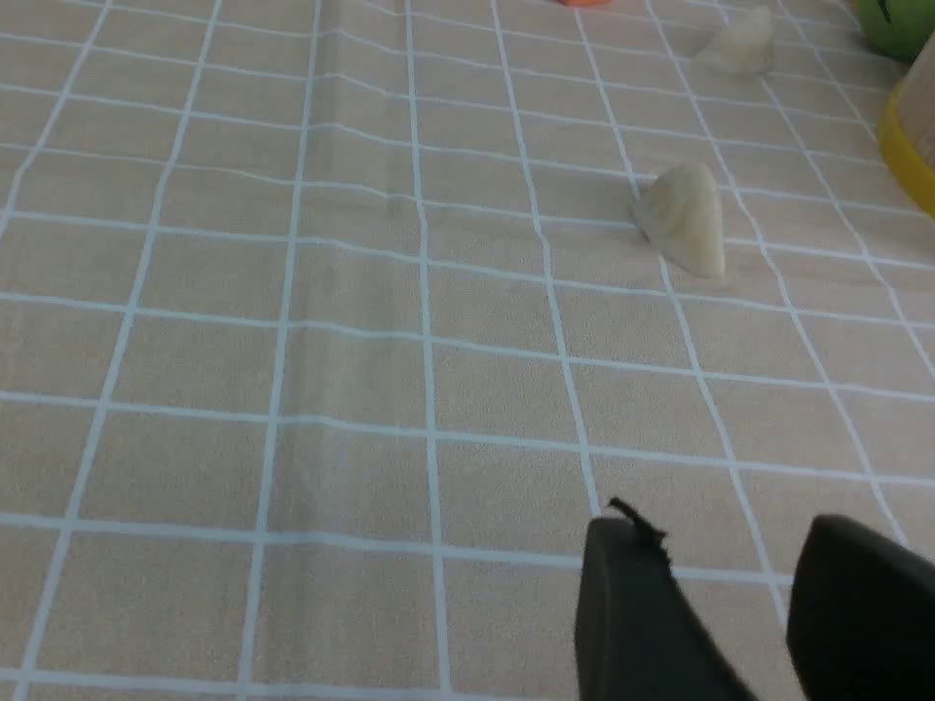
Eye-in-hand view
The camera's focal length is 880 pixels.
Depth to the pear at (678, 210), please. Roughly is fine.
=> 37 centimetres.
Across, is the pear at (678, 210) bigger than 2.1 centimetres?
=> Yes.
